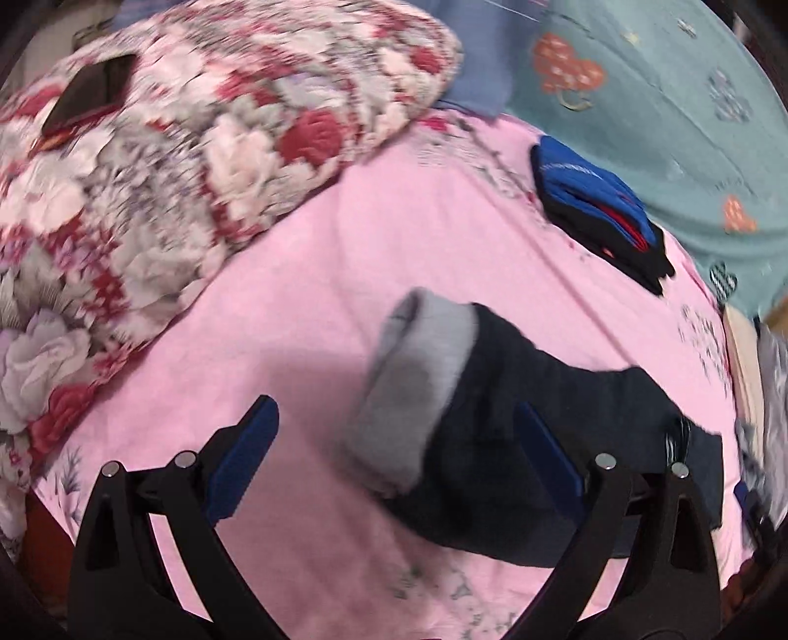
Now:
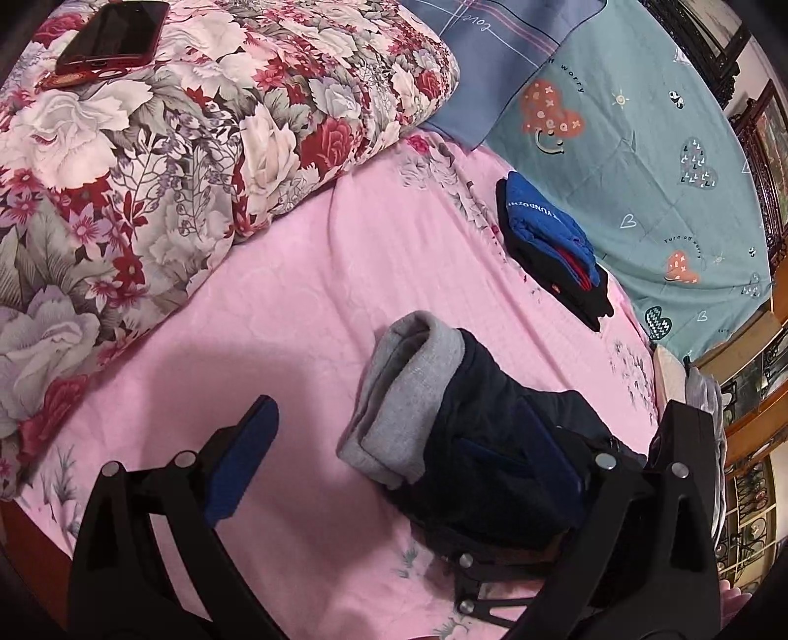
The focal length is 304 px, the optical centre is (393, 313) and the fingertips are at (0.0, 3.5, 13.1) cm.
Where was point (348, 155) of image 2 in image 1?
[345, 144]
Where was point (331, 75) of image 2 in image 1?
[303, 70]
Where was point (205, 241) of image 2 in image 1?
[191, 253]
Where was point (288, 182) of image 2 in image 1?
[276, 181]
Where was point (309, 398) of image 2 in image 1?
[310, 394]
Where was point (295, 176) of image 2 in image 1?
[282, 174]
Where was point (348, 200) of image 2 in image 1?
[355, 189]
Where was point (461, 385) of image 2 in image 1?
[478, 370]
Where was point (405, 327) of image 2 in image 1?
[407, 310]
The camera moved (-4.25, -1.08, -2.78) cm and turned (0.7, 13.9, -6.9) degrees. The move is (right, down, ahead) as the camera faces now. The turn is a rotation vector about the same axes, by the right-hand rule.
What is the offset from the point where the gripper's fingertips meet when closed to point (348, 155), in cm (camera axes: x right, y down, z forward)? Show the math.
Same point in image 1: (345, 144)
Lens distortion: significant, but it mostly cancels in the depth
Corrected for the turn = (345, 144) rotated by (-0.7, -13.9, 6.9) degrees = (288, 129)
Parallax in x = 288 - 348 = -60 px
Pixels from centre = 288 - 393 = -105 px
Depth = (focal length × move right - pixels from centre × move ahead) / parallax = (304 × (-4.25) - (-105) × (-2.78)) / (-60) = (-1292 - 291.9) / (-60) = -1583.9 / (-60) = 26.4 cm
Right of the camera ≈ -4.4 cm
Down from the camera ≈ -15.3 cm
From the fingertips = (right, down, depth) - fingertips = (-4.4, -15.3, 26.4) - (0.0, 3.5, 13.1) = (-4.4, -18.8, 13.3) cm
If I closed now, would that point be between the fingertips? no
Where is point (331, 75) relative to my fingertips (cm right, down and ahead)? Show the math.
Same point in image 1: (303, 70)
Lens distortion: significant, but it mostly cancels in the depth
Corrected for the turn = (303, 70) rotated by (-0.7, -13.9, 6.9) degrees = (251, 39)
Parallax in x = 251 - 331 = -80 px
Pixels from centre = 251 - 393 = -142 px
Depth = (focal length × move right - pixels from centre × move ahead) / parallax = (304 × (-4.25) - (-142) × (-2.78)) / (-80) = (-1292 - 394.76) / (-80) = -1686.76 / (-80) = 21.1 cm
Right of the camera ≈ -5.7 cm
Down from the camera ≈ -21.9 cm
From the fingertips = (right, down, depth) - fingertips = (-5.7, -21.9, 21.1) - (0.0, 3.5, 13.1) = (-5.7, -25.4, 8.0) cm
If I closed now, would that point be between the fingertips? no
